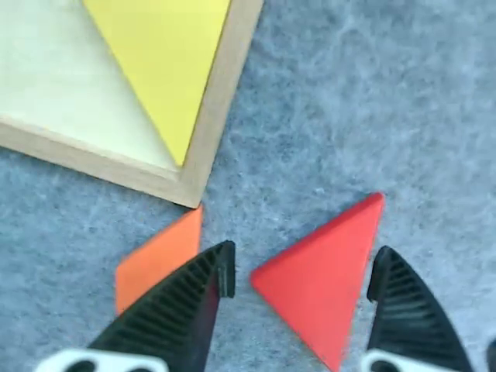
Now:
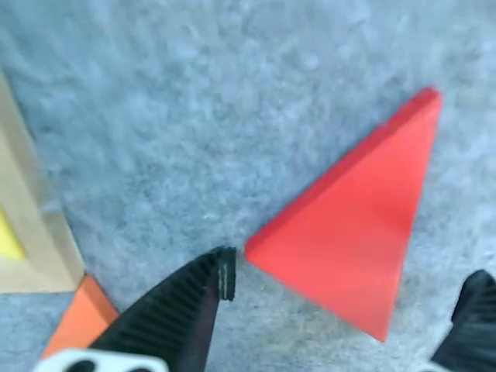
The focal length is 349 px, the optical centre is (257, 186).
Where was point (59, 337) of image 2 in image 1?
[145, 250]
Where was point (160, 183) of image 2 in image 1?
[300, 149]
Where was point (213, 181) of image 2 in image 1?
[335, 162]
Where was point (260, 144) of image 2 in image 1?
[379, 146]
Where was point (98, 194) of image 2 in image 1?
[253, 142]
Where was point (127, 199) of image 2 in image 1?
[270, 153]
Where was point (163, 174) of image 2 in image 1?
[306, 144]
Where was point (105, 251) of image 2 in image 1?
[226, 189]
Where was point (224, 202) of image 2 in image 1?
[333, 180]
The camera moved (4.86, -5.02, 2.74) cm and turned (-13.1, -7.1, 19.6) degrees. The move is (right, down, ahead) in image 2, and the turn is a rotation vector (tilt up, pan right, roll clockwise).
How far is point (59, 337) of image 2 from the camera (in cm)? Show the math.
In image 1: (145, 250)
Lens distortion: small
Without the rotation = (145, 250) rotated by (13.1, 7.1, -19.6) degrees = (206, 195)
Disparity in x = 206 - 59 = 147 px
Pixels from centre = 206 - 257 = -51 px
Depth = (focal length * move right - pixels from centre * move ahead) / disparity = (349 * 4.86 - (-51) * 2.74) / 147 = (1696.14 - (-139.74)) / 147 = 1835.88 / 147 = 12.5 cm
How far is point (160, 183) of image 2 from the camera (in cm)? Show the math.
In image 1: (300, 149)
Lens distortion: small
Without the rotation = (300, 149) rotated by (13.1, 7.1, -19.6) degrees = (317, 43)
Disparity in x = 317 - 160 = 157 px
Pixels from centre = 317 - 257 = 60 px
Depth = (focal length * move right - pixels from centre * move ahead) / disparity = (349 * 4.86 - 60 * 2.74) / 157 = (1696.14 - 164.4) / 157 = 1531.74 / 157 = 9.8 cm
